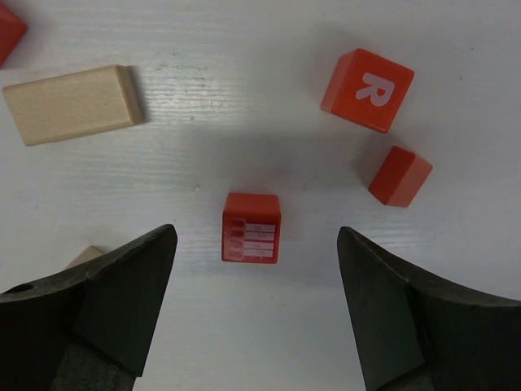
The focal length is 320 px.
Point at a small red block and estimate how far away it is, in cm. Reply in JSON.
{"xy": [399, 176], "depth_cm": 16.4}
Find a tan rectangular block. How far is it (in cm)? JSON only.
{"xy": [73, 104], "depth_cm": 15.7}
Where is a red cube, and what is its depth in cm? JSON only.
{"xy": [251, 227], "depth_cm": 16.3}
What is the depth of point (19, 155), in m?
0.177
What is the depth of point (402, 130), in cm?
17.9
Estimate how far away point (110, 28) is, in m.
0.160
